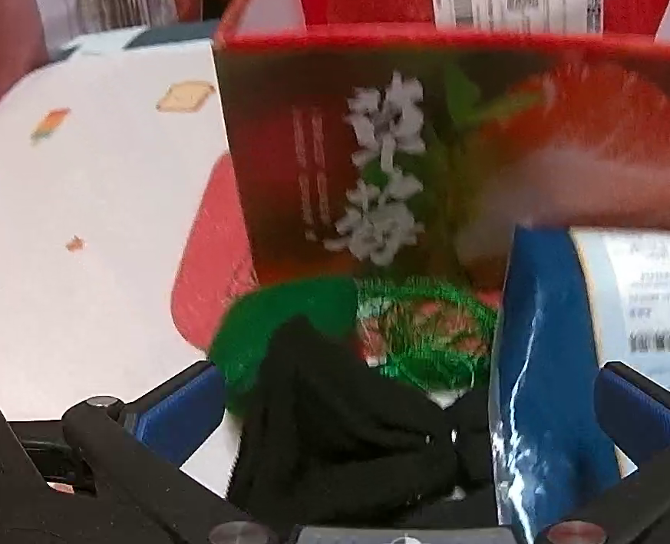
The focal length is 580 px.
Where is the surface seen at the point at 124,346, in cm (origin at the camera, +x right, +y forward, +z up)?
(-9.9, 25.6, -3.6)

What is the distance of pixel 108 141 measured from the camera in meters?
0.39

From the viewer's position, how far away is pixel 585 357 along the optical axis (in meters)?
0.19

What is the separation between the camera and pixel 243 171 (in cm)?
21.9

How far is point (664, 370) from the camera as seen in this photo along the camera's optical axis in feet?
0.61

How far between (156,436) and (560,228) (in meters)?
0.18

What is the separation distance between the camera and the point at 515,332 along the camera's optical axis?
7.93 inches

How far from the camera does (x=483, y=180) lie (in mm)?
217

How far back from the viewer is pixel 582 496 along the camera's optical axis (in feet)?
0.54

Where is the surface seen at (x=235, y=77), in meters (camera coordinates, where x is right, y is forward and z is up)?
(-0.036, 0.189, 0.067)

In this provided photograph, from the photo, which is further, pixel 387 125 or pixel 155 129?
pixel 155 129

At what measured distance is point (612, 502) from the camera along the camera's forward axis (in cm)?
6.2

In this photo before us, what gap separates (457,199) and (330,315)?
70 millimetres

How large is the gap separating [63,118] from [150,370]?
0.28m

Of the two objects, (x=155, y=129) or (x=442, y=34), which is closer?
(x=442, y=34)

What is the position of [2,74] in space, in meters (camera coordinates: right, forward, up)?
(-0.320, 0.452, 0.176)

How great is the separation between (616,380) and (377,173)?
0.13m

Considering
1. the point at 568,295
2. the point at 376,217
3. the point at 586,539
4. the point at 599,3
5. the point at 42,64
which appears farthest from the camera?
the point at 42,64

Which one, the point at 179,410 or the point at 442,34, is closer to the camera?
the point at 179,410

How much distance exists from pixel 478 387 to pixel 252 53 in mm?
143

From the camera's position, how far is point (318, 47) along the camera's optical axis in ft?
0.59

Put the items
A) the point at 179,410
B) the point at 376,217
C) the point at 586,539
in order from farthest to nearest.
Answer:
the point at 376,217, the point at 179,410, the point at 586,539
